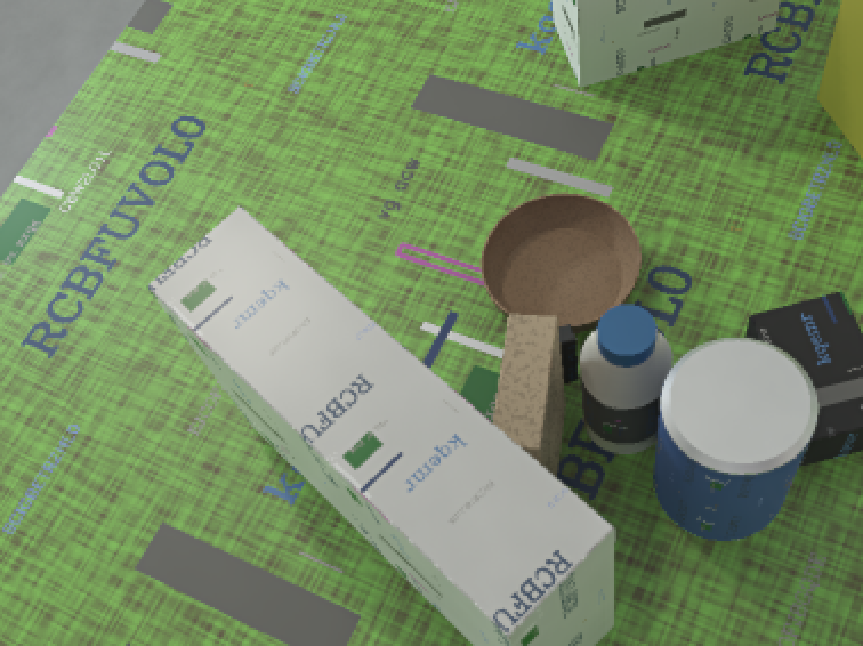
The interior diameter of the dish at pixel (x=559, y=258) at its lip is 3.8 in.
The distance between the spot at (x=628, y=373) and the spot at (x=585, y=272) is 5.8 in.
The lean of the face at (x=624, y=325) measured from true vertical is 90 deg.
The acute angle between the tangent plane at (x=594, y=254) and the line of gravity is 90 deg.
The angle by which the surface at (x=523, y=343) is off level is 0 deg.
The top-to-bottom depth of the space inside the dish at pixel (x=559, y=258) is 0.9 in.
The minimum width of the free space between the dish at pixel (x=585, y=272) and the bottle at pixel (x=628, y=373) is 1.2 in.
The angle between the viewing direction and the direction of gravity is 31 deg.
